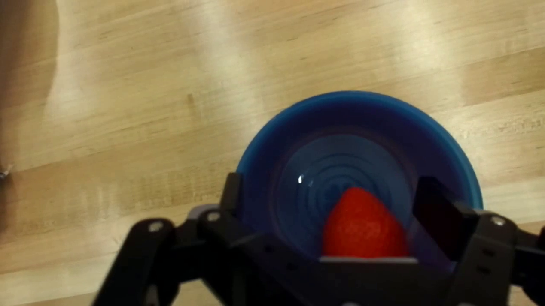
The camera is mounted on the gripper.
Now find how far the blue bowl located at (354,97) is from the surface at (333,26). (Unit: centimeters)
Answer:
I get 8.2 centimeters.
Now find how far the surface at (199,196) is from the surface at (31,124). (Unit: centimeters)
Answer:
I get 15.1 centimeters.
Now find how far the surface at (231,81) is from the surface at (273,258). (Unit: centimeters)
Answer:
I get 16.4 centimeters.
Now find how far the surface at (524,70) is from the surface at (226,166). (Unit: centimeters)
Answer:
I get 20.2 centimeters.
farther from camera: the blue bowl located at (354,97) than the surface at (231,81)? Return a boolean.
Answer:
false
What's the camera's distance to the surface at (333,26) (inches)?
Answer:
Depth: 8.5 inches.
